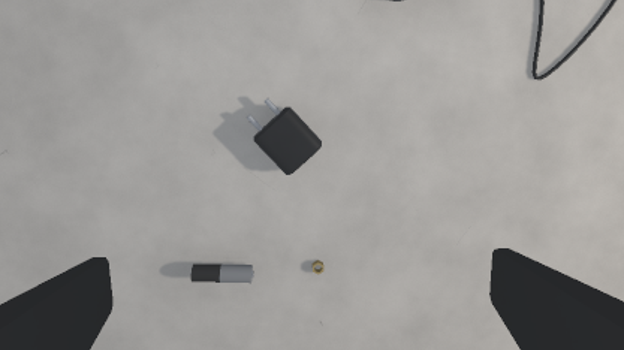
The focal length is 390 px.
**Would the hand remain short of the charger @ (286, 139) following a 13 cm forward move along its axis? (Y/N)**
Y.

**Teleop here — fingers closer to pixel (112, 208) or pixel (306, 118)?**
That's pixel (306, 118).

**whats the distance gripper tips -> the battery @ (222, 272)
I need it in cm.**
About 25.9 cm straight-line.

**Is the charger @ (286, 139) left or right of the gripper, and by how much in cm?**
I'd say 0.9 cm left.

